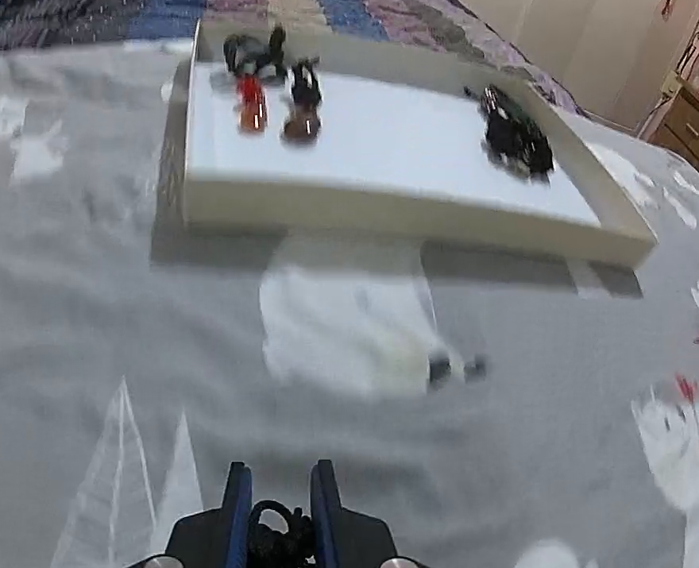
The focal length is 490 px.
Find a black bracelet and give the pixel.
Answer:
(513, 137)

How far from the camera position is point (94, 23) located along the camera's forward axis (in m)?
0.952

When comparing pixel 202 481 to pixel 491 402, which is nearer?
pixel 202 481

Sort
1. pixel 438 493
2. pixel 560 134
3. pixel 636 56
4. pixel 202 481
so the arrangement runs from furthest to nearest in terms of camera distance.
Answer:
pixel 636 56 > pixel 560 134 > pixel 438 493 > pixel 202 481

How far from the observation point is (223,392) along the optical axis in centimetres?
18.6

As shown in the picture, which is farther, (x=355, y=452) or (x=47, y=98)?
(x=47, y=98)

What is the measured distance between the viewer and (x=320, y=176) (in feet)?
0.986

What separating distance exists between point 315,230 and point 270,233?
0.080 ft

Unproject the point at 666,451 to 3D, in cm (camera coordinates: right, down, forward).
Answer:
(19.0, 8.7, 23.2)

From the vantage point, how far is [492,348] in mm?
243

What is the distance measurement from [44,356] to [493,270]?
24.2 centimetres

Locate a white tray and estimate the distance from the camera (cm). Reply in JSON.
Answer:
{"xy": [382, 209], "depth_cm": 25.8}

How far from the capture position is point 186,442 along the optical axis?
6.59 inches

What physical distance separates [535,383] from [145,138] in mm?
271

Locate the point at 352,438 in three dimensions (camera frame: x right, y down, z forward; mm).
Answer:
(2, 61, 188)

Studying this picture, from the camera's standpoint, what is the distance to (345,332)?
22.4 centimetres

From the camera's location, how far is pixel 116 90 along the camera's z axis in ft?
1.053

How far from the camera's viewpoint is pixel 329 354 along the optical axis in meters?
0.212

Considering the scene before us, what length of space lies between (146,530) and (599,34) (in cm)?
300.8

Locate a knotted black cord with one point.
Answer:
[276,550]

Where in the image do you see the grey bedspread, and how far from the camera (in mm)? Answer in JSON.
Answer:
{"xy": [2, 344], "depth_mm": 168}
